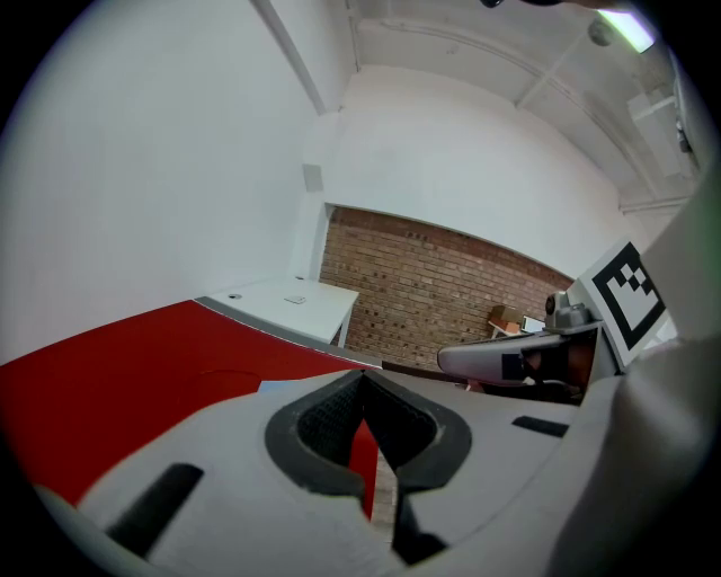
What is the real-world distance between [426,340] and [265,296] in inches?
57.32

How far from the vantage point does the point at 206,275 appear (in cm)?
58.9

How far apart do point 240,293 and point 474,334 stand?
6.409 feet

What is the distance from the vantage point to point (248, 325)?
0.517 metres

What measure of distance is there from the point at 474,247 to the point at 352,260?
115.9cm

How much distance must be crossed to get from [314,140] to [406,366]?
2222 mm

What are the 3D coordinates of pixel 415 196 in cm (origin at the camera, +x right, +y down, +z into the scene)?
(43.2, -74.0, 123.9)

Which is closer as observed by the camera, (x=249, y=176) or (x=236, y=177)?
(x=236, y=177)

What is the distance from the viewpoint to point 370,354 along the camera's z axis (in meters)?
1.681

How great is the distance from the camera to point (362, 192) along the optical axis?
1.279 meters

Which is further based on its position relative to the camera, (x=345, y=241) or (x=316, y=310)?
(x=345, y=241)

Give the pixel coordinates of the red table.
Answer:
(124, 362)

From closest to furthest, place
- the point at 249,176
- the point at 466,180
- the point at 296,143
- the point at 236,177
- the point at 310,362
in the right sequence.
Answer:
1. the point at 310,362
2. the point at 236,177
3. the point at 249,176
4. the point at 296,143
5. the point at 466,180

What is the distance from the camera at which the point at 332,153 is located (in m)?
1.186

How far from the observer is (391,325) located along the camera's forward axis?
1598 mm

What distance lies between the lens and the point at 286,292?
93.2 cm

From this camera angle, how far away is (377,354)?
1670 mm

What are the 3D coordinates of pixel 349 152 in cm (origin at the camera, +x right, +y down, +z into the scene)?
(-10.1, -116.5, 122.9)
